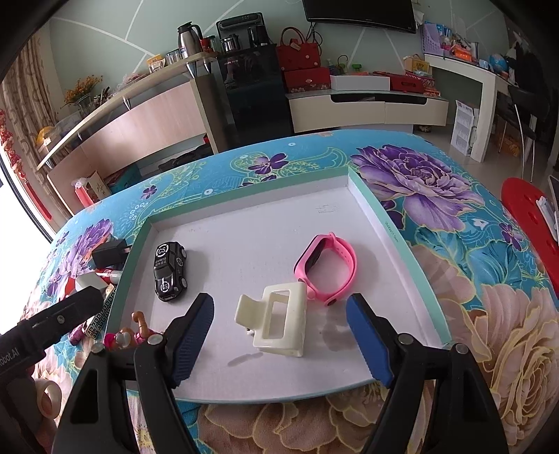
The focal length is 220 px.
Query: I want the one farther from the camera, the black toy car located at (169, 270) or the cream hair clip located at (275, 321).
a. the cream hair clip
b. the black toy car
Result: b
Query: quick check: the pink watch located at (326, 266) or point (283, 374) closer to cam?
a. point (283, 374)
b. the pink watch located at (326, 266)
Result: a
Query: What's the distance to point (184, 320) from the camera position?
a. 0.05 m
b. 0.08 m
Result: b
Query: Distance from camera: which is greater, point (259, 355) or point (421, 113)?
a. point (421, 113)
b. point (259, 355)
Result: a
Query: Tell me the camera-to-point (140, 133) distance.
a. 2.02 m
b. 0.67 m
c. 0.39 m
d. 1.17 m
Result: d
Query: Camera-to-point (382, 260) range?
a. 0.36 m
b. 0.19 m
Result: b
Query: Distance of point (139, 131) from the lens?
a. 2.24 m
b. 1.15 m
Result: b
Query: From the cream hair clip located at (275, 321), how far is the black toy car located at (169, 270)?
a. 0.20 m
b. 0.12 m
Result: b
